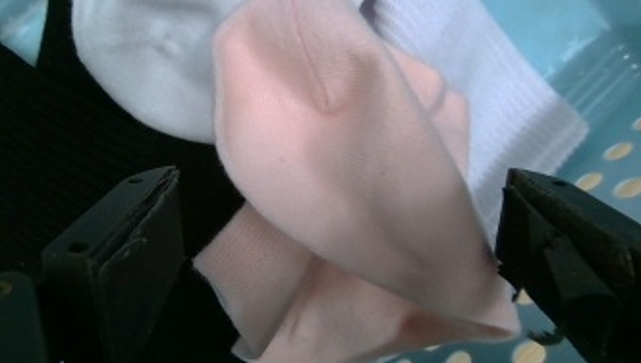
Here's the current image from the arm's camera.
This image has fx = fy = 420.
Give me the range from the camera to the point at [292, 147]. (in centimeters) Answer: 9.5cm from the camera.
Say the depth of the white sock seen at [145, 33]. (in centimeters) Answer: I'd say 11.4cm.
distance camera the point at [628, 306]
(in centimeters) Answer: I'd estimate 6.3cm.
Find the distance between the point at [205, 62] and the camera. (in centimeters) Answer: 11.7cm or so.
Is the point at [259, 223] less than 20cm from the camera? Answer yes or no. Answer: Yes
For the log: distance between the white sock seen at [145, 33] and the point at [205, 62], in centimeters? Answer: It comes to 1.8cm.
